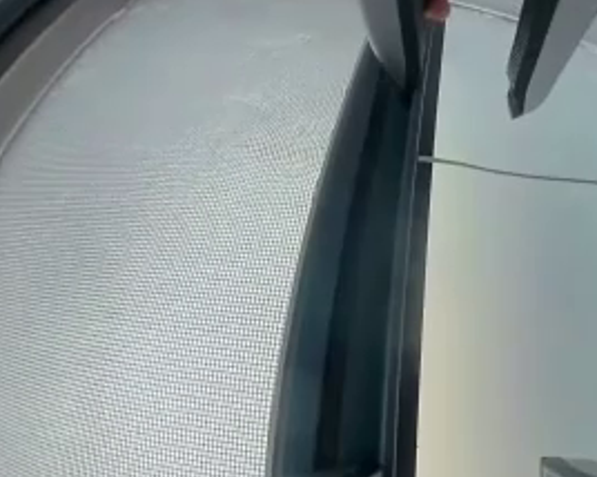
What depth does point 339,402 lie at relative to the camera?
0.346ft

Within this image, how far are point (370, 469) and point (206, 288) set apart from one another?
145mm

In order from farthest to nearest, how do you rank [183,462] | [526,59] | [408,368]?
[183,462] → [526,59] → [408,368]

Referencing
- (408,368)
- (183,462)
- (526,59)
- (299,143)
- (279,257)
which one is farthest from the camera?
(299,143)

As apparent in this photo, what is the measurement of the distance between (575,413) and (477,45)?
0.358m

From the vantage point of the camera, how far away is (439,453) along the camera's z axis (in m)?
0.138

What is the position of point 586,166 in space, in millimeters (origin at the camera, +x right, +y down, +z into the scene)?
(228, -75, 213)

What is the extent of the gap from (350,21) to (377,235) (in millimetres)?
311

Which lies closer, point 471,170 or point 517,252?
point 517,252

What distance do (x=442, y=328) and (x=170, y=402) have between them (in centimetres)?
15.5

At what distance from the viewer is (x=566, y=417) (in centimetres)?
12.7

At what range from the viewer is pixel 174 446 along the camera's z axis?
0.170 m

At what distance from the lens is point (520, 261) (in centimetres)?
18.1

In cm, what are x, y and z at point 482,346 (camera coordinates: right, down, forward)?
(9.8, 5.9, 16.0)

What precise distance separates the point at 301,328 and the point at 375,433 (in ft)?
0.143

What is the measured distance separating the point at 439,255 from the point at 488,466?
0.128m

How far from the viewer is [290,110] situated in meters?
0.275

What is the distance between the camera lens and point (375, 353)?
4.31 inches

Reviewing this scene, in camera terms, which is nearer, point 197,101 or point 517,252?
point 517,252

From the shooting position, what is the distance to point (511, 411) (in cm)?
13.9

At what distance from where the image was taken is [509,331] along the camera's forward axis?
0.528ft

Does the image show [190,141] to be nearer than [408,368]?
No

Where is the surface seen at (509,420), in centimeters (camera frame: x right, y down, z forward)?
(10.5, 9.7, 13.7)
